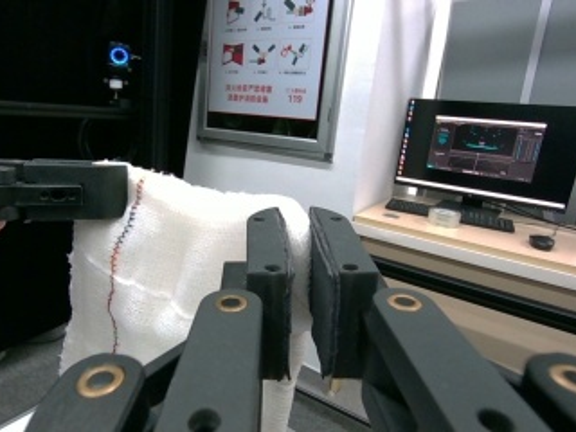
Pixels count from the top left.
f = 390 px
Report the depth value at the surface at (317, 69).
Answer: 53.1 inches
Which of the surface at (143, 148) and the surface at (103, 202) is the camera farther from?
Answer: the surface at (143, 148)
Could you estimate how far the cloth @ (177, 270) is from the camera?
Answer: 6.4 inches
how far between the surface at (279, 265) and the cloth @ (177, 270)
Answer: 3.8 inches
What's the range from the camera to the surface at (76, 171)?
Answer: 6.4 inches
